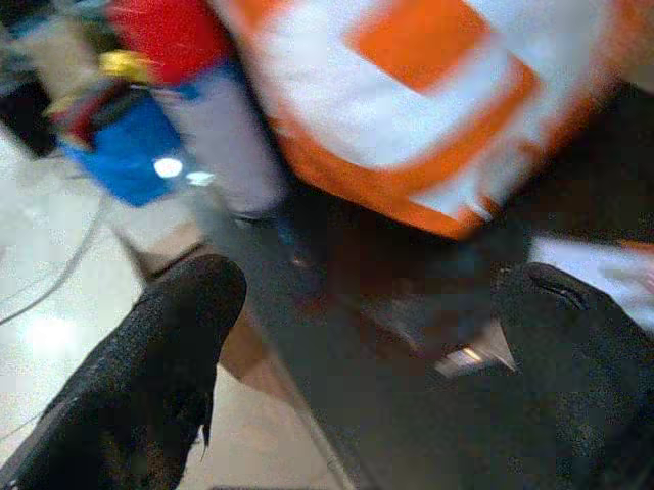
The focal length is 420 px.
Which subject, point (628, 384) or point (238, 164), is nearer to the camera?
point (628, 384)

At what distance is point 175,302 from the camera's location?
0.08 m

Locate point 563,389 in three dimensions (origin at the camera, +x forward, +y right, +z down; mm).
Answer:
(72, 41, 25)

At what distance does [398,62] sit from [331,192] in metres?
0.16

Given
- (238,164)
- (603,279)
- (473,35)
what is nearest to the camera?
(473,35)

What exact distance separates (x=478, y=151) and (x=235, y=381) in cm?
83.5

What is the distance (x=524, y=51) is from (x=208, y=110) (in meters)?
0.21

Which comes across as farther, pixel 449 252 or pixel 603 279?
pixel 449 252

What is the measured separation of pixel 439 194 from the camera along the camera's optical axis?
0.914 ft

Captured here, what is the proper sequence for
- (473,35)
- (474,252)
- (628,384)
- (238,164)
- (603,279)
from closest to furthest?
(628,384) → (473,35) → (603,279) → (474,252) → (238,164)

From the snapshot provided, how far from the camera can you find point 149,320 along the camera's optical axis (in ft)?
0.23

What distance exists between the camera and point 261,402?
899 mm

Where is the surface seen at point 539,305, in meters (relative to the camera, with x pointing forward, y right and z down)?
(0.083, 0.042, 0.012)

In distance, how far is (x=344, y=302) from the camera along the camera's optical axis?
310 millimetres

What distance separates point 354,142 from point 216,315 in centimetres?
18.9

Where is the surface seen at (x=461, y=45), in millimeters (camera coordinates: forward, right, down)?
(211, 67, -102)

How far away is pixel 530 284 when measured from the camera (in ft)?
0.29

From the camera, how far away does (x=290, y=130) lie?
30.3 cm

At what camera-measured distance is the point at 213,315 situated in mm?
85

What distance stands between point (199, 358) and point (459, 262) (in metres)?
0.25

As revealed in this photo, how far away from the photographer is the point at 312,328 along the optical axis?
0.31m

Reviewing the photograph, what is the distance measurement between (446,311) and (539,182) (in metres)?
0.13

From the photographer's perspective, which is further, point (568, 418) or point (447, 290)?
point (447, 290)
